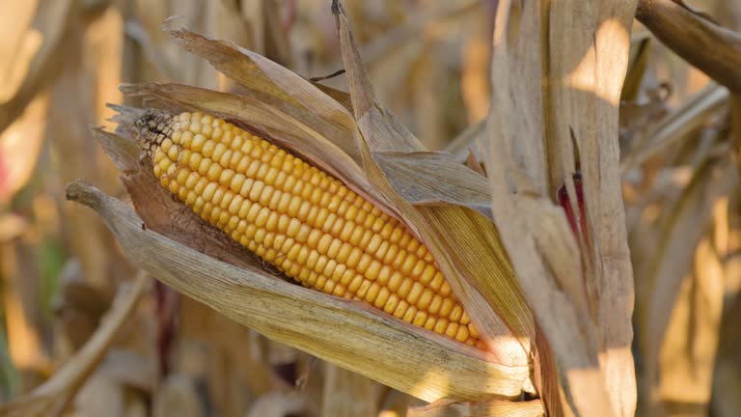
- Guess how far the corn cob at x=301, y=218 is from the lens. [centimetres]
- around 44.0 centimetres
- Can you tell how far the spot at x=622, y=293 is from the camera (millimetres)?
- around 395 millimetres
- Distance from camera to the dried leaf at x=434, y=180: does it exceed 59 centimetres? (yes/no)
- no
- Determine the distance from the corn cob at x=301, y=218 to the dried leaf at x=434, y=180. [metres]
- around 0.060 metres
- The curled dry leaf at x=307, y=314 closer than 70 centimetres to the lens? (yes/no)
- yes
